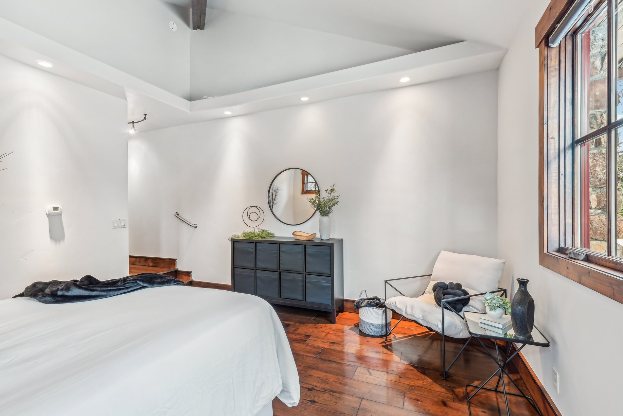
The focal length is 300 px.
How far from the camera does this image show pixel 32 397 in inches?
31.0

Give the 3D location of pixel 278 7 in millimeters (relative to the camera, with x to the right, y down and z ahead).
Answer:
(-354, -2152, 3258)

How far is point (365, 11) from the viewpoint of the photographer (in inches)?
111

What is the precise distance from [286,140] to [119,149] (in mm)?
1899

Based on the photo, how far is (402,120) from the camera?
327cm

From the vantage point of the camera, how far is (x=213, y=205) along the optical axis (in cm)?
425

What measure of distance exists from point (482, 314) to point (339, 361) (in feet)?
3.58

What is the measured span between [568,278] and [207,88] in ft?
13.7

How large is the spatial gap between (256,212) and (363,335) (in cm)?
201

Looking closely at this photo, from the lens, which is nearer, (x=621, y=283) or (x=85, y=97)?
(x=621, y=283)

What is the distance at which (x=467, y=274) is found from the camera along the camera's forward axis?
264 centimetres

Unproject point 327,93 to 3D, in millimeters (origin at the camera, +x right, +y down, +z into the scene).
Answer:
(179, -1278, 3403)

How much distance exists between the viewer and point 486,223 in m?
2.95

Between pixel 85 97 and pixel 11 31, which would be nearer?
pixel 11 31

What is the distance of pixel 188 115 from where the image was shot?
13.2 ft

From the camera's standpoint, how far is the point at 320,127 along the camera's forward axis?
3.64 metres

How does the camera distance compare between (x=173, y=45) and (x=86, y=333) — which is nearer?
(x=86, y=333)

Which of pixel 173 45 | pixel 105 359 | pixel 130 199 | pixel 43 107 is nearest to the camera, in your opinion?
pixel 105 359

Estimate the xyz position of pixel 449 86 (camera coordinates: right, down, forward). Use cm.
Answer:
(139, -122, 308)

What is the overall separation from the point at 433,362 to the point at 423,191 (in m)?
1.62

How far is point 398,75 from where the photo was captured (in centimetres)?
297

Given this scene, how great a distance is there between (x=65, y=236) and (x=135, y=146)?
2.34 m

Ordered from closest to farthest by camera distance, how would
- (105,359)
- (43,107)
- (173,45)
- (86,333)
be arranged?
(105,359) < (86,333) < (43,107) < (173,45)
